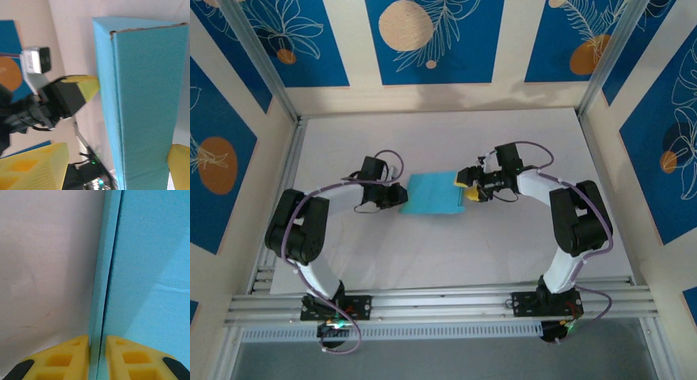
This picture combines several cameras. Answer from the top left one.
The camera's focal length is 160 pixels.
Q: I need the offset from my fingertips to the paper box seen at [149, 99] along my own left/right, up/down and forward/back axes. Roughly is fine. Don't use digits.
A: right: one centimetre, up: four centimetres, back: zero centimetres
